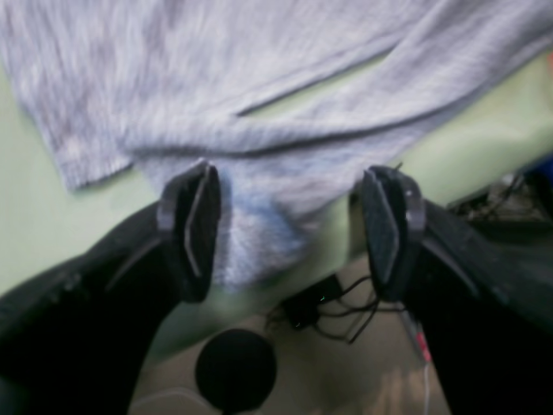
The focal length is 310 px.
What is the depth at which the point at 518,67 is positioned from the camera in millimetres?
163

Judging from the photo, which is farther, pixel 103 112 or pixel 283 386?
pixel 283 386

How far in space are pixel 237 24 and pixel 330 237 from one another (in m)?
0.122

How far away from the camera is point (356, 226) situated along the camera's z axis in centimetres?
15.5

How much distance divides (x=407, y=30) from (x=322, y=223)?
115mm

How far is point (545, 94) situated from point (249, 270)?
186 mm

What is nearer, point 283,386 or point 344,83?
point 344,83

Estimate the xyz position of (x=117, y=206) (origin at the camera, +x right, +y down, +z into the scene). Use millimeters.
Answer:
(-80, 0, 163)

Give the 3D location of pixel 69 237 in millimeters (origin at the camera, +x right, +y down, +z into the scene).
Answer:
(-103, 15, 162)

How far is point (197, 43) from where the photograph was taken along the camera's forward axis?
166 mm

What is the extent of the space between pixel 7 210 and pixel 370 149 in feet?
0.604

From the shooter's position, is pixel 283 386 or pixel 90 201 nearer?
pixel 90 201

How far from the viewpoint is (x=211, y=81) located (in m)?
0.166

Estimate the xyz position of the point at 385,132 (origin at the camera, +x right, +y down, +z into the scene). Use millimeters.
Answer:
(56, -38, 156)

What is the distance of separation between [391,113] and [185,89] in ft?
0.346

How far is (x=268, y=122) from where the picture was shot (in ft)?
0.506

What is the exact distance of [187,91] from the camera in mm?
165

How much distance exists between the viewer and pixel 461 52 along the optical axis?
15.8cm

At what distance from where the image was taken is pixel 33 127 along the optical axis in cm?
16.6

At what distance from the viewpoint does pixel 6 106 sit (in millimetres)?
167
